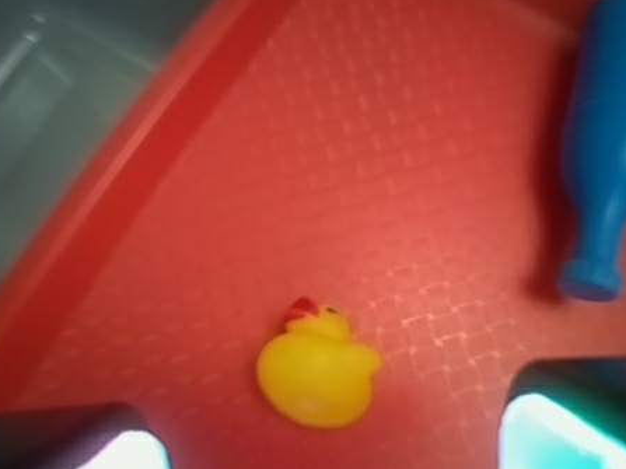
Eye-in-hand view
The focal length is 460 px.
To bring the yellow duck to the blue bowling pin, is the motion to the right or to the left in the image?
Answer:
Right.
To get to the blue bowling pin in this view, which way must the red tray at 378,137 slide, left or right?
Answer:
Right.
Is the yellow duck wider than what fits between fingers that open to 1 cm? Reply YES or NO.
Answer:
YES.
